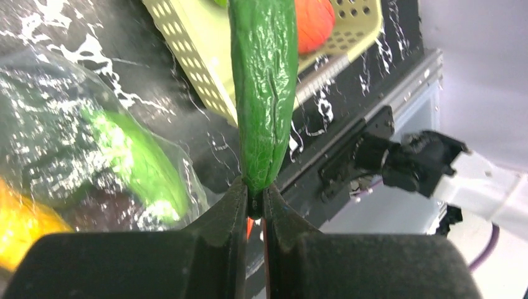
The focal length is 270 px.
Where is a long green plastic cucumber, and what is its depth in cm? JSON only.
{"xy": [264, 58], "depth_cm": 10.2}
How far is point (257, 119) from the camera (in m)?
0.107
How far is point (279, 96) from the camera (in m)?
0.107
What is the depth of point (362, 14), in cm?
29.9
